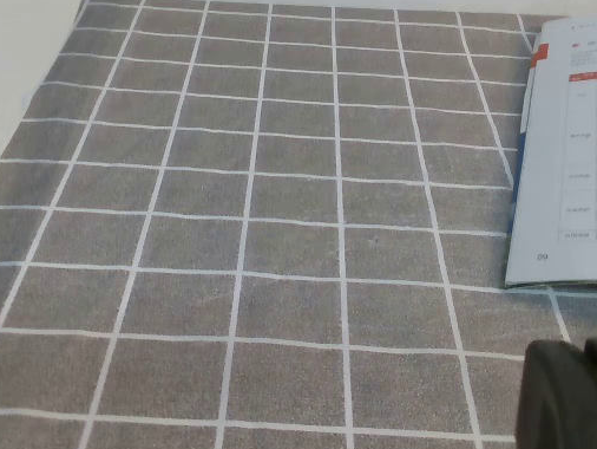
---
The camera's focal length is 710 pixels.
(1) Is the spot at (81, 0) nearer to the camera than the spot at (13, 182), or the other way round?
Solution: The spot at (13, 182) is closer.
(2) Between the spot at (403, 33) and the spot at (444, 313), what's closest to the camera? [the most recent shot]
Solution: That would be the spot at (444, 313).
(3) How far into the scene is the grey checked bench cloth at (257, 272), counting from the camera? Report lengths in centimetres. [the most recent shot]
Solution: About 35.3cm from the camera.
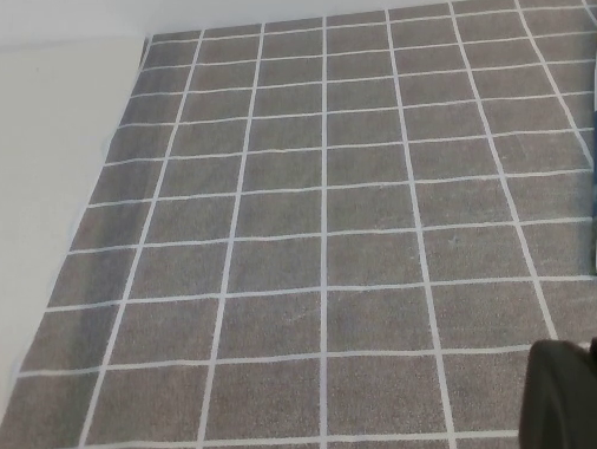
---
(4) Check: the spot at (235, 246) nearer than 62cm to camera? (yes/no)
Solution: Yes
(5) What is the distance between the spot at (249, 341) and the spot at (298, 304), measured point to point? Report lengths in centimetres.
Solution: ~3.2cm
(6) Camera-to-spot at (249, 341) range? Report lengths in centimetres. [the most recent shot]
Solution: Looks like 33.7cm.
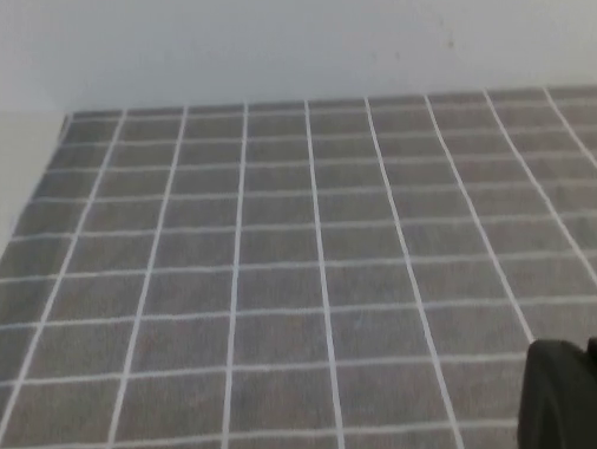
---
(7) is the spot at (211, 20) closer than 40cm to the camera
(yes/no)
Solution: No
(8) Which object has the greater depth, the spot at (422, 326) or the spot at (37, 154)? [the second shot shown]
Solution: The spot at (37, 154), by depth.
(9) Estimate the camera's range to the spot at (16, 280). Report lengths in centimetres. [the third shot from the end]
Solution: The depth is 33.8cm.
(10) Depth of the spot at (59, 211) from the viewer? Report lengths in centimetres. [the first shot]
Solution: Depth: 37.8cm.
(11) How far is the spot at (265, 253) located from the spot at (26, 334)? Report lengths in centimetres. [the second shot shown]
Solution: Straight line: 12.6cm.
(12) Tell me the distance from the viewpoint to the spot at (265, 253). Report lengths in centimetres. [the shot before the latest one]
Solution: The spot at (265, 253) sits about 38.3cm away.
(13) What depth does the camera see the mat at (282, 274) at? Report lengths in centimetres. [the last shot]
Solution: 42.2cm, roughly.
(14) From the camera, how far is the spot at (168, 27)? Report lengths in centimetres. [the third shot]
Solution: About 57.6cm.
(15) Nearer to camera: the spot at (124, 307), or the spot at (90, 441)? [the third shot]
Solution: I'd say the spot at (90, 441).
